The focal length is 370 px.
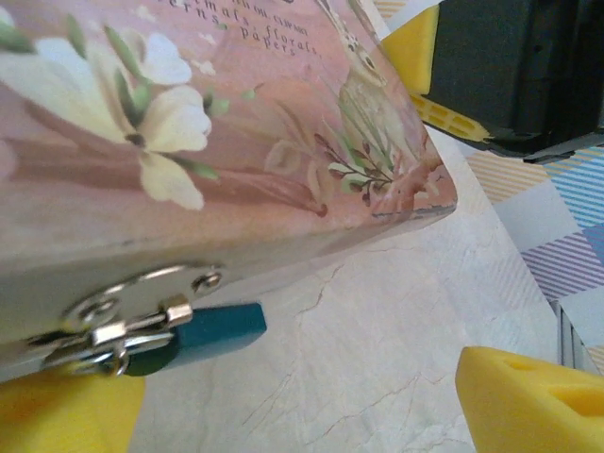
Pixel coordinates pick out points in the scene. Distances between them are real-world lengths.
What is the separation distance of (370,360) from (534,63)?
0.15 meters

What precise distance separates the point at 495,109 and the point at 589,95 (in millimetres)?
28

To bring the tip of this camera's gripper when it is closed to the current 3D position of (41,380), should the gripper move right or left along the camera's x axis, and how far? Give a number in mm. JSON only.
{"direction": "left", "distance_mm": 50}

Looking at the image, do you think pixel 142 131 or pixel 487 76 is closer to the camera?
pixel 142 131

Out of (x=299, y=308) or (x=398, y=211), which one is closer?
(x=398, y=211)

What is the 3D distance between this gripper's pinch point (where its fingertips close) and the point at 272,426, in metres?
0.06

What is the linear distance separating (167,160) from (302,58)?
51 millimetres

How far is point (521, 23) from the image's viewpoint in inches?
5.36

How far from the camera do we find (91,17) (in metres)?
0.05

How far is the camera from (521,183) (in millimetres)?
569

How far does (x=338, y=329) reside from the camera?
7.46 inches

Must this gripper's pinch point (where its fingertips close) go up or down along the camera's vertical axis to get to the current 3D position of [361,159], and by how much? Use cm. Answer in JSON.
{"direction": "up", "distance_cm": 5.0}

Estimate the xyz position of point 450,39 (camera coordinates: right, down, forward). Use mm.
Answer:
(60, -73, 143)

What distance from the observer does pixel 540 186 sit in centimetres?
55.6

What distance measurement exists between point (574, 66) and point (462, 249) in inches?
10.28

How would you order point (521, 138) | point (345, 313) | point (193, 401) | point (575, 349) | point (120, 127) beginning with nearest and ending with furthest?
point (120, 127), point (193, 401), point (521, 138), point (345, 313), point (575, 349)

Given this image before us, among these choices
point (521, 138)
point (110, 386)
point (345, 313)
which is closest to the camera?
point (110, 386)

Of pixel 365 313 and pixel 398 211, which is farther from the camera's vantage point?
pixel 365 313

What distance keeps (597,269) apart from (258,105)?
66.1 cm

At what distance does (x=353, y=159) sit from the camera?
8.0 cm

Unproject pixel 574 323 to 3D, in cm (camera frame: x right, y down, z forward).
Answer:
(43.5, 14.9, 57.4)

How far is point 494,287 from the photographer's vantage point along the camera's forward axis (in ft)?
1.29

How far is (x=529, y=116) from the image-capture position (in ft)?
0.46

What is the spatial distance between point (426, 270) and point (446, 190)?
0.19m

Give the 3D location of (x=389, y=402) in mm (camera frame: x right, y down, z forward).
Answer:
(49, 92, 194)

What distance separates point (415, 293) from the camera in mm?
264

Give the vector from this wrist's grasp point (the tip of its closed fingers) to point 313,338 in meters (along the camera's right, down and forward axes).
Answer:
(0.007, 0.017, 0.082)
